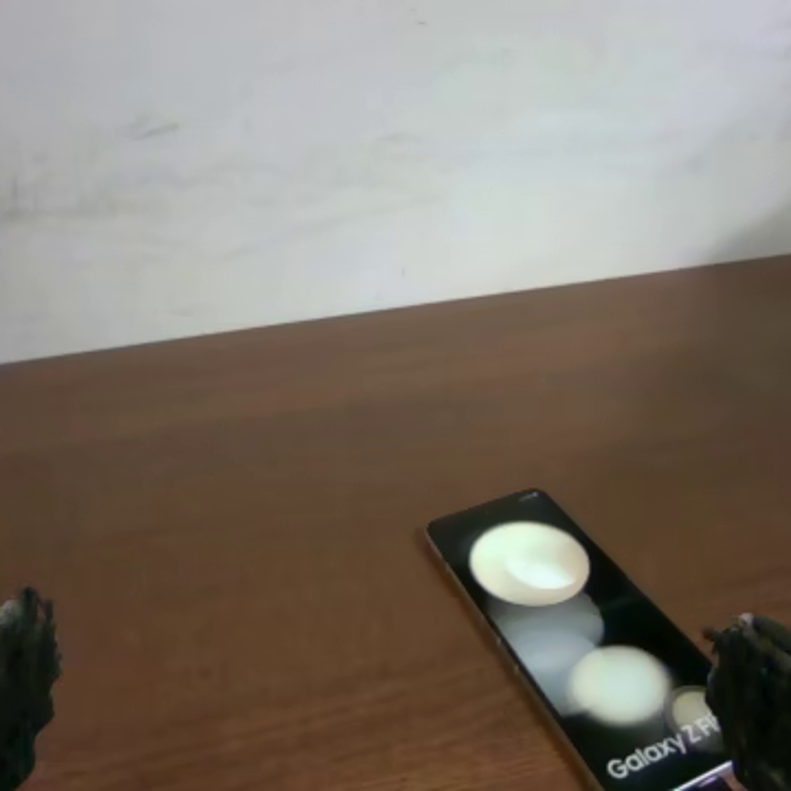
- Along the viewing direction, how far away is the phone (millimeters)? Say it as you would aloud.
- Two hundred eighty-seven millimetres
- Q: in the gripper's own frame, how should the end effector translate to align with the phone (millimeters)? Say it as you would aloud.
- Right: eighty-five millimetres and down: one hundred fifty-one millimetres
